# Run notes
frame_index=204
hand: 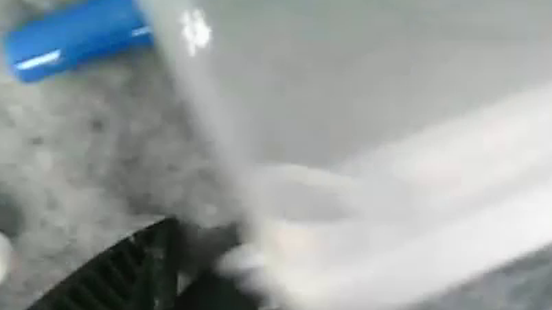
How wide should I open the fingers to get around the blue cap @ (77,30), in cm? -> 1.1cm
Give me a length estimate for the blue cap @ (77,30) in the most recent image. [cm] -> 2.6cm
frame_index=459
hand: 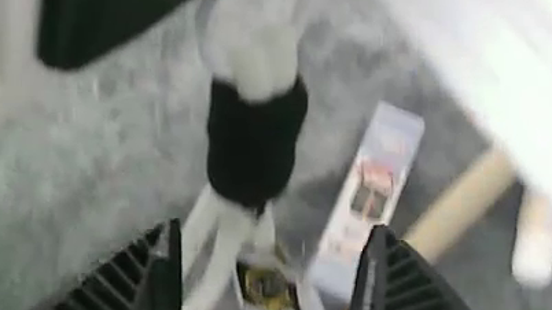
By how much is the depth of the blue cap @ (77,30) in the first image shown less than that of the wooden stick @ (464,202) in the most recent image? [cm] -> 8.0cm
